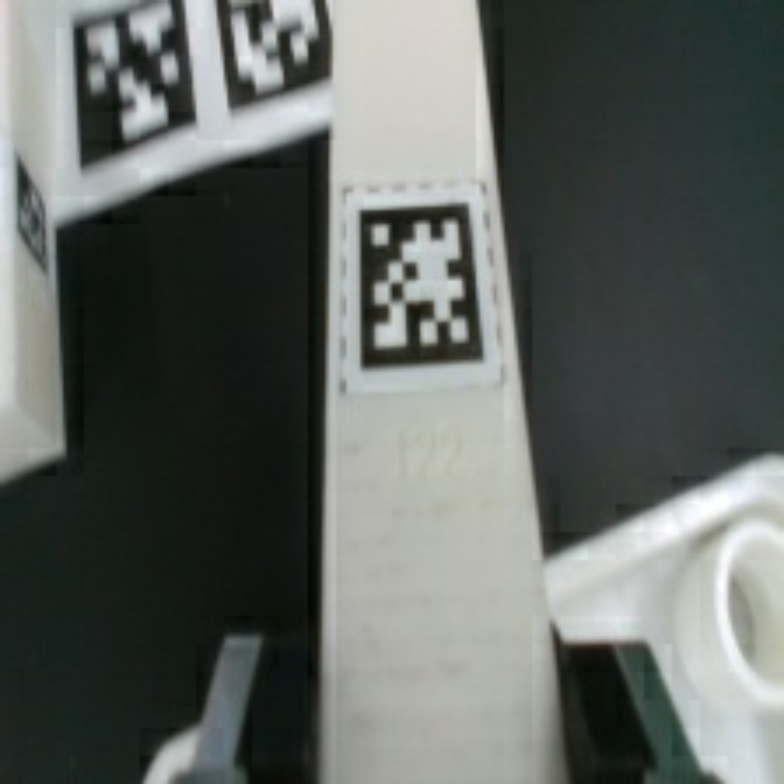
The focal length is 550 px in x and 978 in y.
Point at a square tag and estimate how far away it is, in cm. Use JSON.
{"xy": [134, 85], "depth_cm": 24.8}
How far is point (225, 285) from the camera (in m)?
0.22
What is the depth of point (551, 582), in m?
0.19
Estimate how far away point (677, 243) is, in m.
0.24
